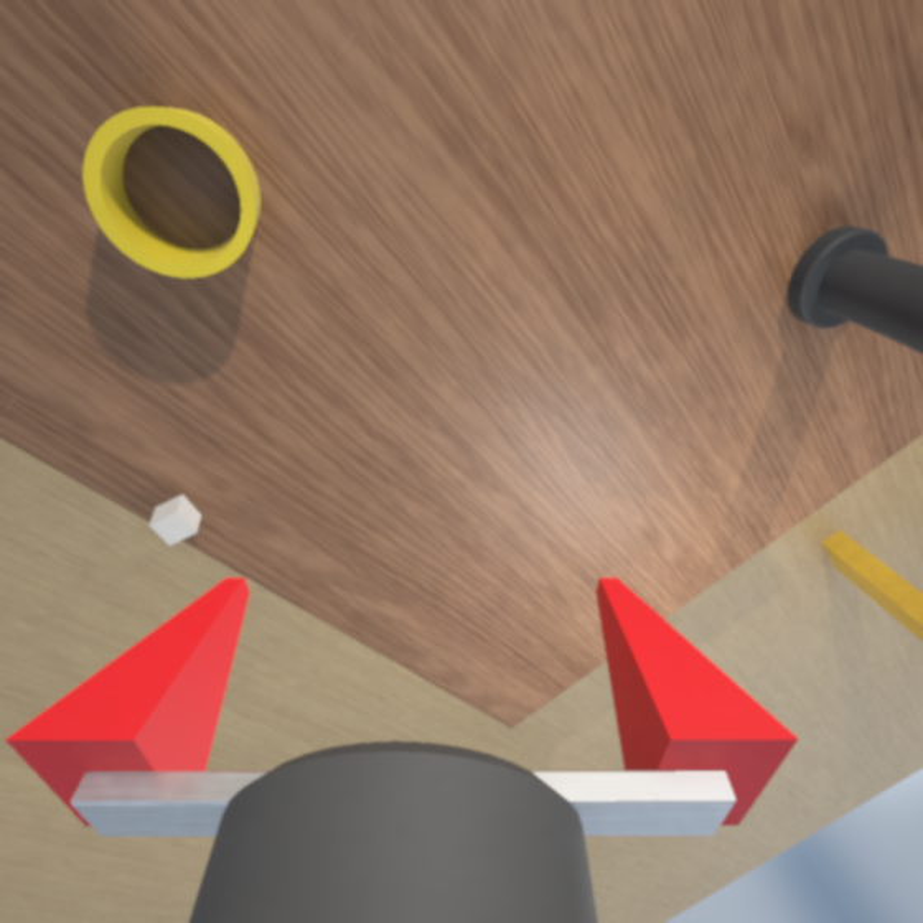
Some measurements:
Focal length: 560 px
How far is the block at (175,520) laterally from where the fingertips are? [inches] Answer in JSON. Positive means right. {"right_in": -9.0}
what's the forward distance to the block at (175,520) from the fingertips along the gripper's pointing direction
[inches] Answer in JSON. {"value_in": 9.7}
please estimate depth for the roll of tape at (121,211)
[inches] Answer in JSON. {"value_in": 13.7}
